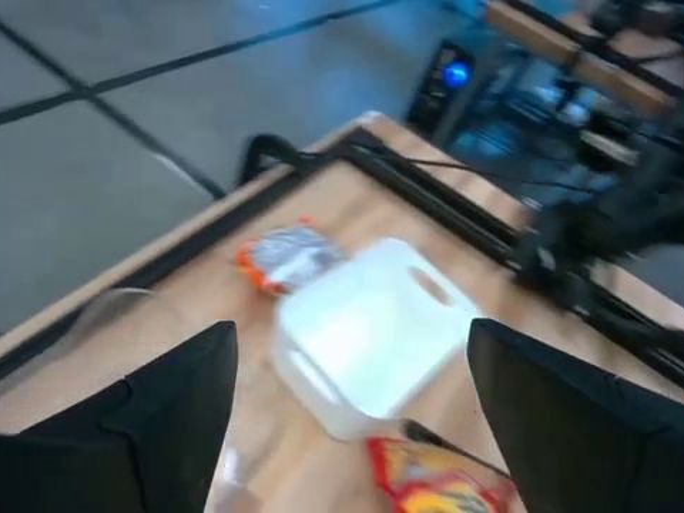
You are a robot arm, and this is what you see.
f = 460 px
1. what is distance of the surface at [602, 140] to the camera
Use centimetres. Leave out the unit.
39.8
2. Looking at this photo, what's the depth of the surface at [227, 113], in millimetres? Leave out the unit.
2241
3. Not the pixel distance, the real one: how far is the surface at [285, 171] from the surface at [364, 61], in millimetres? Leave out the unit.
2741
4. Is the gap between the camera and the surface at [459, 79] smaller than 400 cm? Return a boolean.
True
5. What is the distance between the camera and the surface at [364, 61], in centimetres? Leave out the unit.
312.2
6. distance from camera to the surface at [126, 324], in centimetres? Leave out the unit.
44.0
